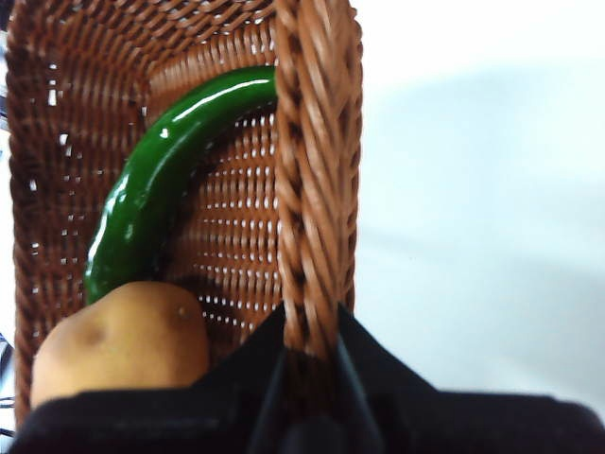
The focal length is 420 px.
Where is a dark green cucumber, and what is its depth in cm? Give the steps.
Location: (162, 181)
Opposite edges: (86, 291), (243, 68)
Span in the image = √((243 - 86)² + (291 - 68)²) = 273 px
True span ≈ 12.0 cm
Depth = focal length · true span / span in the image = 420 · 12.0 / 273 = 18.5 cm
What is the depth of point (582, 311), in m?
0.24
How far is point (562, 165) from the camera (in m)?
0.27
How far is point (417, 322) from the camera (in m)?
0.29
